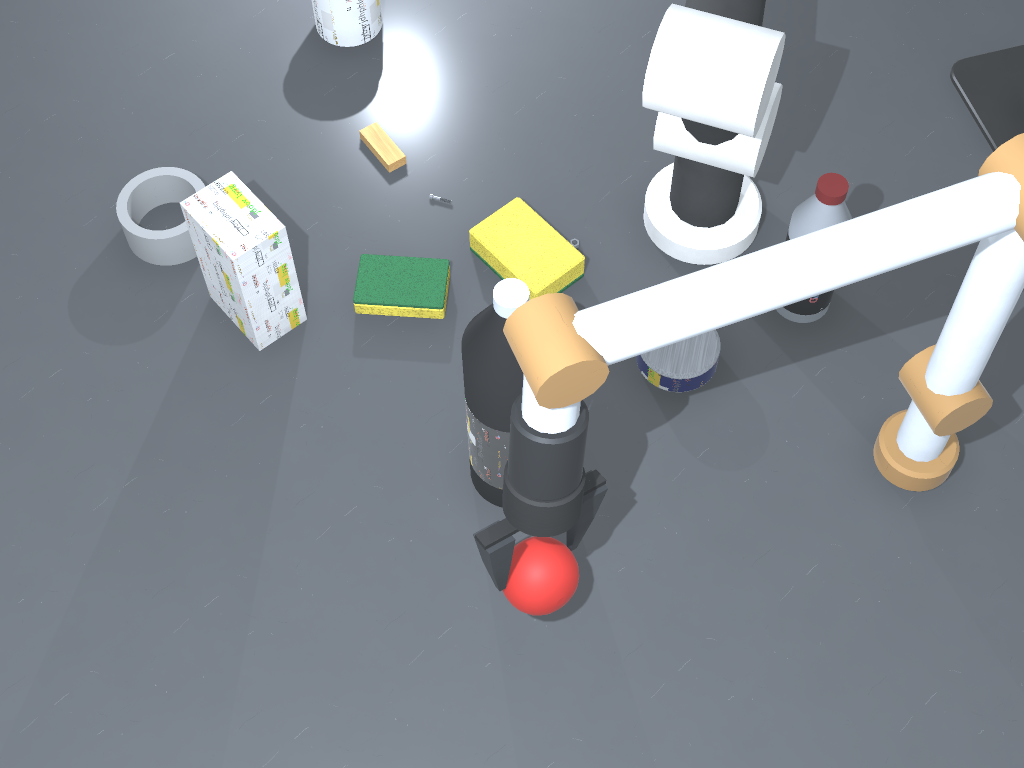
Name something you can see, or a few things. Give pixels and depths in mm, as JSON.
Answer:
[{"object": "sponge", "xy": [526, 250], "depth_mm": 1555}]

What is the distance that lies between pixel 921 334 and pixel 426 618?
603mm

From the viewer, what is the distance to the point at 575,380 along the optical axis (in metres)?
1.082

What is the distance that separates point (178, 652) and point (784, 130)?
0.890 meters

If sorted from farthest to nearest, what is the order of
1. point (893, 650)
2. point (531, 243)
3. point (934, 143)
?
point (934, 143), point (531, 243), point (893, 650)

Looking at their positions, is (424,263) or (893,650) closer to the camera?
(893,650)

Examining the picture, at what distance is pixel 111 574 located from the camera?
1.405 m

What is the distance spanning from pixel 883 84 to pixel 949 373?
55.6 cm

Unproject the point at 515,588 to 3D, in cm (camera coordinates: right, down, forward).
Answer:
(0.3, 18.1, 128.6)

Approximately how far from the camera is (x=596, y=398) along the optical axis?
59.10 inches

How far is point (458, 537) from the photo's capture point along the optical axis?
142.2 cm

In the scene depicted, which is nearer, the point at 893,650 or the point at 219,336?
the point at 893,650

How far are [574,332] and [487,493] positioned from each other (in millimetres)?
385

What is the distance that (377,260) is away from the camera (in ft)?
5.128

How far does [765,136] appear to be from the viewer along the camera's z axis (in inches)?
57.19

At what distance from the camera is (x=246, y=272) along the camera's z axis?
1.423 metres

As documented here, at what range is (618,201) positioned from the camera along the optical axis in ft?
5.357

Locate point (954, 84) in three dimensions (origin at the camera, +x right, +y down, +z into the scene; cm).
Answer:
(52.0, -35.2, 171.2)
